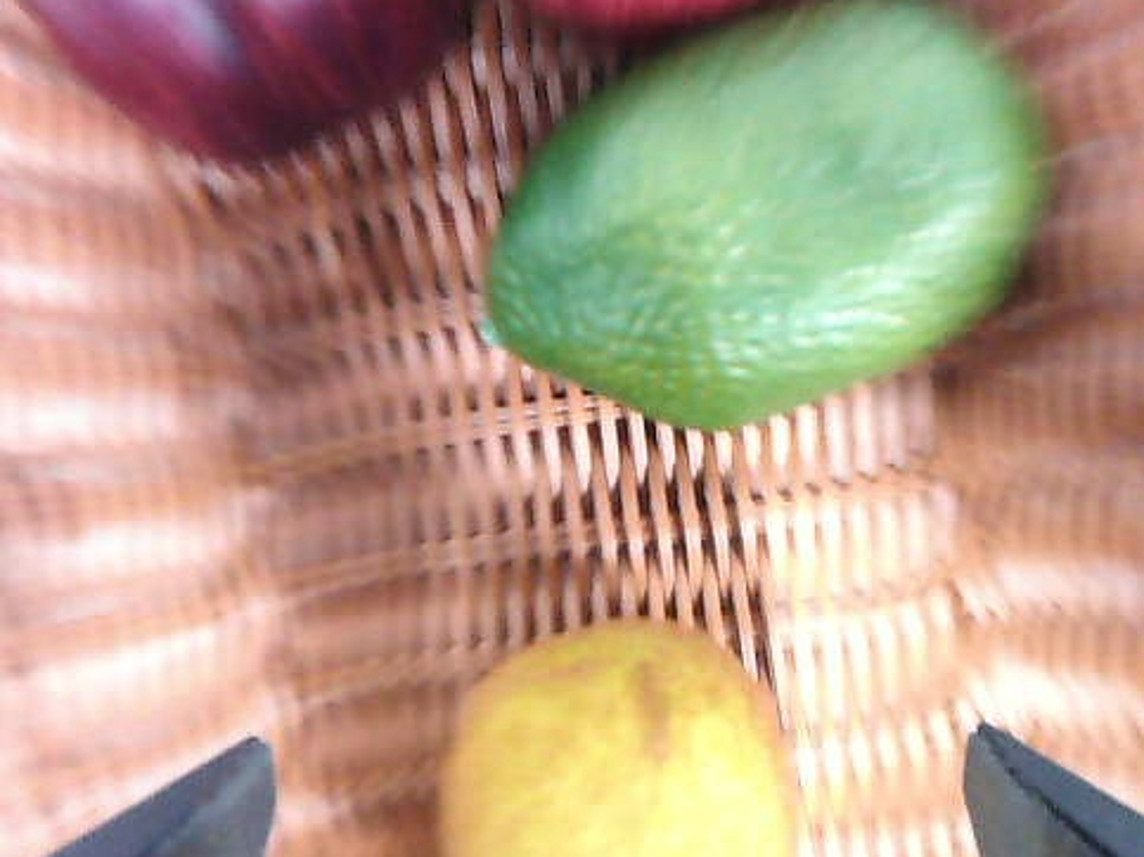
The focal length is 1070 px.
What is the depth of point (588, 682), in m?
0.160
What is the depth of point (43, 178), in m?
0.172
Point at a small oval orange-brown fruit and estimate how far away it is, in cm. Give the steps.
Location: (619, 834)
Opposite edges: (442, 848), (795, 833)
Span in the image = √((795 − 442)² + (848 − 833)²) = 353 px
Real span ≈ 5.6 cm
Distance = focal length × real span ÷ span in the image = 1070 × 5.6 ÷ 353 = 17.0 cm
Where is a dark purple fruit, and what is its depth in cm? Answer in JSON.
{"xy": [230, 31], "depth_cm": 14.9}
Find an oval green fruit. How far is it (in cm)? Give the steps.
Location: (770, 211)
Opposite edges: (486, 320), (1038, 112)
Span in the image = √((1038 − 486)² + (320 − 112)²) = 590 px
Real span ≈ 8.4 cm
Distance = focal length × real span ÷ span in the image = 1070 × 8.4 ÷ 590 = 15.2 cm
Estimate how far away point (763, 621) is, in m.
0.202
